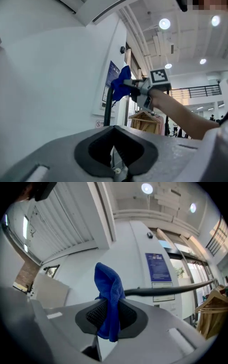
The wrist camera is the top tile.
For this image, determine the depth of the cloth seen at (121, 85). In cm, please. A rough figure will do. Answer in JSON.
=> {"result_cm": 31}
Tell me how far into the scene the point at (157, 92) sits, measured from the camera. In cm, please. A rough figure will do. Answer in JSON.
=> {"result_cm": 21}
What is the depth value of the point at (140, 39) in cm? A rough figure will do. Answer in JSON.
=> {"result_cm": 279}
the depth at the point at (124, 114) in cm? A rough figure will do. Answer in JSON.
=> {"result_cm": 197}
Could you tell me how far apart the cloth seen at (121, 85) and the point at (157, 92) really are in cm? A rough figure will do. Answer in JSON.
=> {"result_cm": 16}
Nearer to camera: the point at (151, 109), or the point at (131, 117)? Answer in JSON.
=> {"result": "point at (151, 109)"}
